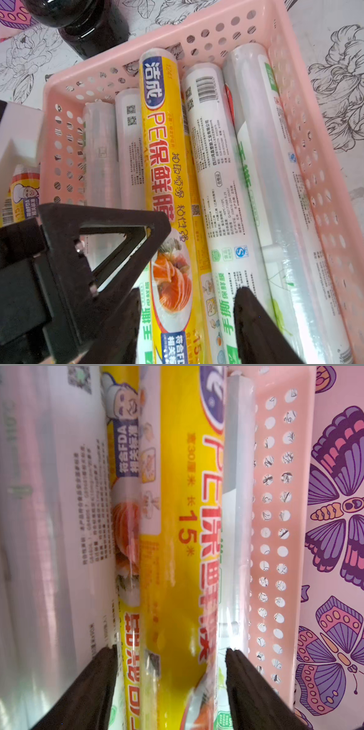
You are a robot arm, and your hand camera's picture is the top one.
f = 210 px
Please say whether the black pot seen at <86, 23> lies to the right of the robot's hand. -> No
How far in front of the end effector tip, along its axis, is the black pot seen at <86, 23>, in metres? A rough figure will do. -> 0.27 m
